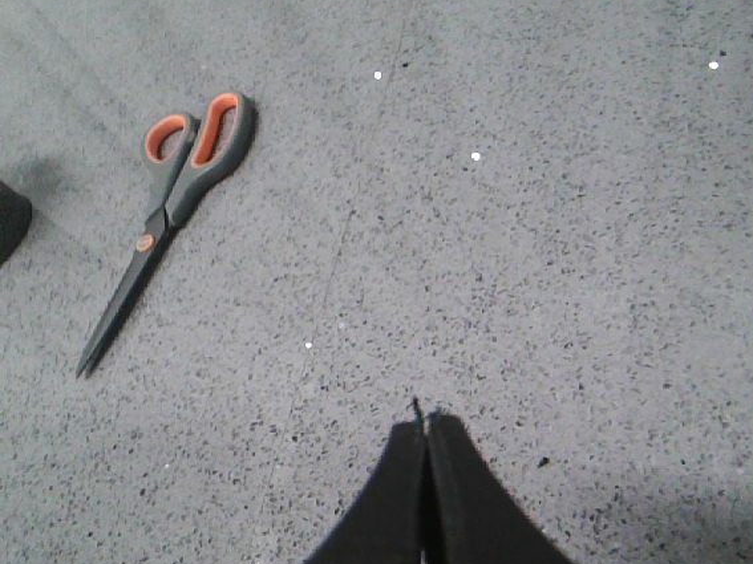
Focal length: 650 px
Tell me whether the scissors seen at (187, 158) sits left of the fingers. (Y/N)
Y

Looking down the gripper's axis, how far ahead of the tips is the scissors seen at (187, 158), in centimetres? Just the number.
30.4

